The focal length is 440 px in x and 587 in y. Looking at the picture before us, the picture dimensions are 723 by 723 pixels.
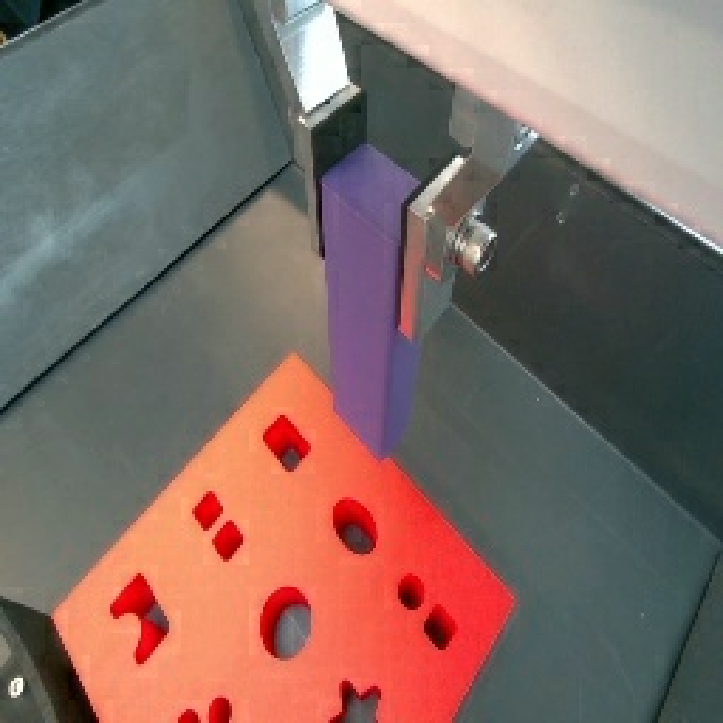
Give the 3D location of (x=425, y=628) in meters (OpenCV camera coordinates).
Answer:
(0.051, 0.144, 0.314)

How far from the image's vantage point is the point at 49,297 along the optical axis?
0.436 metres

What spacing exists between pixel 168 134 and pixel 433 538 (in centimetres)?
42.4

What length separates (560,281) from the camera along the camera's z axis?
0.352 metres

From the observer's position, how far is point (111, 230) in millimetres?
462

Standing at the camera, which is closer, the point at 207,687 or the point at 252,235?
the point at 207,687

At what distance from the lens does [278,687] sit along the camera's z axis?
283mm

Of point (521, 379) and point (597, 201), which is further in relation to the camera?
point (521, 379)

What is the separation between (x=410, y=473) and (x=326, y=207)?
28.4 cm

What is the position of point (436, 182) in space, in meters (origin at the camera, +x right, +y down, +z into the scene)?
(0.022, -0.035, 0.115)

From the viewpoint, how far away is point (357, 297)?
0.494ft

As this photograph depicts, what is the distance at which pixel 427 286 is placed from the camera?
12.7 cm

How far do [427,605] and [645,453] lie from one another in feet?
0.736

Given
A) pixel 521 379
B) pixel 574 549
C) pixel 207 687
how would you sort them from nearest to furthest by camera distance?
pixel 207 687 → pixel 574 549 → pixel 521 379

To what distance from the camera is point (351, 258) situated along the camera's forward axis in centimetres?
14.2

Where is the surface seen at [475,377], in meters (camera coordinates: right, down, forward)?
(0.120, 0.012, 0.433)

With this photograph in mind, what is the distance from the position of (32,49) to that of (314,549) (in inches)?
17.62

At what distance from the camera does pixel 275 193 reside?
1.778 ft

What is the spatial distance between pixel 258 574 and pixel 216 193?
0.344 meters

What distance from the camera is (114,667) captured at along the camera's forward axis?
0.944 feet

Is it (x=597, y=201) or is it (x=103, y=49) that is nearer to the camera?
(x=597, y=201)

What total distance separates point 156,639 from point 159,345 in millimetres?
220

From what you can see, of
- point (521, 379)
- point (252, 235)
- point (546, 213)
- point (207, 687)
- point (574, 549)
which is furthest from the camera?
point (252, 235)
